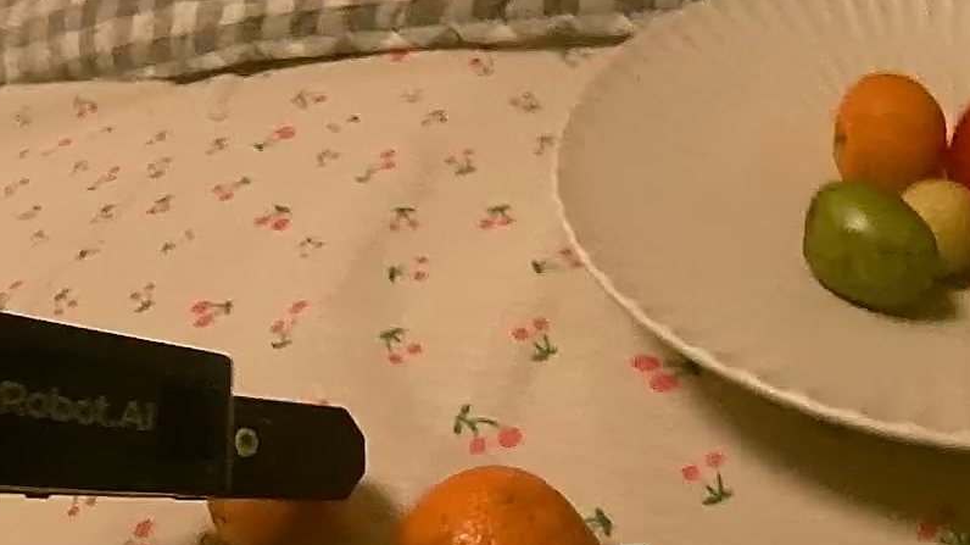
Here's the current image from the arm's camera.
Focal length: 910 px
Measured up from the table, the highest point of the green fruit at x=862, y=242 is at 33 mm.
